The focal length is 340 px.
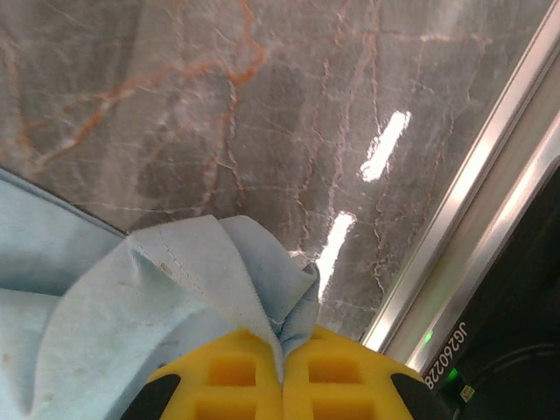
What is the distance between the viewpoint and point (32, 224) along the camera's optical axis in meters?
0.114

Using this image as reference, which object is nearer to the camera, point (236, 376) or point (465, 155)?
point (236, 376)

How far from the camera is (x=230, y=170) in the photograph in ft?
0.373

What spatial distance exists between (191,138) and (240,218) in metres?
0.030

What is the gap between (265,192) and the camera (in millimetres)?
117

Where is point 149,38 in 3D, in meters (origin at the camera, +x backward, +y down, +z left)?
(-0.100, -0.050, 0.040)

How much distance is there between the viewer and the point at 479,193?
0.124 meters

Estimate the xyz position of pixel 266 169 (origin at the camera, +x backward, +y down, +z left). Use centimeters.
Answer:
(-11.5, -1.3, 0.6)

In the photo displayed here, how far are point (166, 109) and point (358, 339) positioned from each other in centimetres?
11.2

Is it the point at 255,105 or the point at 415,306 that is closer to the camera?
the point at 255,105

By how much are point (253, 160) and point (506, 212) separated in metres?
0.096

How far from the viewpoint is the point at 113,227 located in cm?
11.6

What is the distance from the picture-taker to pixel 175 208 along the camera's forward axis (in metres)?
0.116

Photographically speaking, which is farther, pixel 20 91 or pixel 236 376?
pixel 20 91

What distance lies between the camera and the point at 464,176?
0.398ft

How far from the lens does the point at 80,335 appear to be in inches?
4.38

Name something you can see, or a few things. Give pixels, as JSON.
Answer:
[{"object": "stitched hem", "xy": [179, 262]}]

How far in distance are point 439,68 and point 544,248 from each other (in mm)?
78
